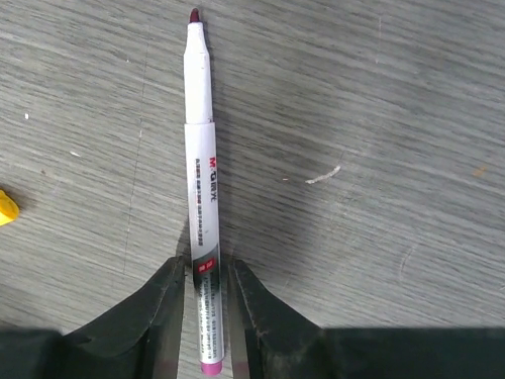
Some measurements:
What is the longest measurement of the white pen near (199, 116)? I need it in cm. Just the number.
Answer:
13.2
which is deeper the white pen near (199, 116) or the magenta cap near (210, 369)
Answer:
magenta cap
